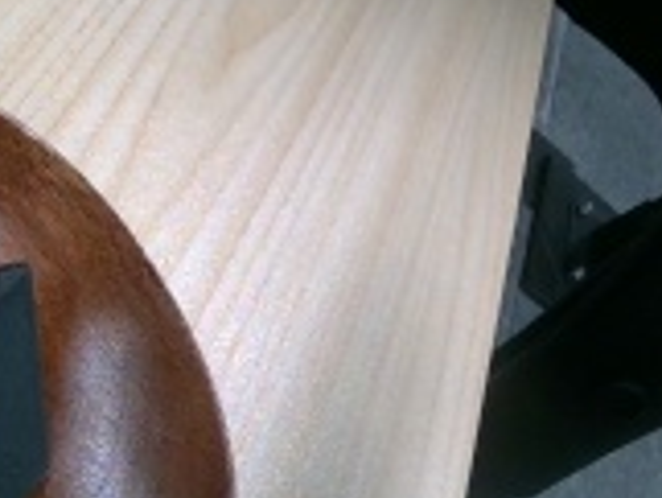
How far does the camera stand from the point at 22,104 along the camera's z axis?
123mm

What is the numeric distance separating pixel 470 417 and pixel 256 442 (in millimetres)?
43

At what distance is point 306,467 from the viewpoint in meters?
0.126

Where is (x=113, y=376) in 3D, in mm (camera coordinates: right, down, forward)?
(-23, 13, 94)

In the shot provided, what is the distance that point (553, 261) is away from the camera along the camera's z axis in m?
1.432

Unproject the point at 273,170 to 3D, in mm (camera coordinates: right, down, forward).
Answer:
(-9, -13, 146)

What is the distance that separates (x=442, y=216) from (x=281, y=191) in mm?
36

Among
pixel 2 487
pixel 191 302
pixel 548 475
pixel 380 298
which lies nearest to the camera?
pixel 2 487

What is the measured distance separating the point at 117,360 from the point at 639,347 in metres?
0.276

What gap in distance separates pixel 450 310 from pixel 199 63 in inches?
2.37

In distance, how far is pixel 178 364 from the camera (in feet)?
0.319

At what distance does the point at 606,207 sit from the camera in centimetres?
160.6

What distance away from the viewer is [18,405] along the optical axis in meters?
0.080

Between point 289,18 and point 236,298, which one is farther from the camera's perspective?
point 289,18

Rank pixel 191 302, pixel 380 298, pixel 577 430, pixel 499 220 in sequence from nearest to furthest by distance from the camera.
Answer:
pixel 191 302 → pixel 380 298 → pixel 499 220 → pixel 577 430

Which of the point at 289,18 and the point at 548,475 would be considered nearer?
the point at 289,18

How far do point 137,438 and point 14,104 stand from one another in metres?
0.055

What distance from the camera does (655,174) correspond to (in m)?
1.820

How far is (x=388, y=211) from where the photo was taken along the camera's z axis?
0.522 feet

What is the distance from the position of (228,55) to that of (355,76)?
28 millimetres

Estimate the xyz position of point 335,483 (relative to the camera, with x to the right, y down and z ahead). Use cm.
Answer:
(0.1, 3.3, 12.7)

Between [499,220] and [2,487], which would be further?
[499,220]

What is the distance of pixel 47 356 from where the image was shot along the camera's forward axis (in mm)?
91
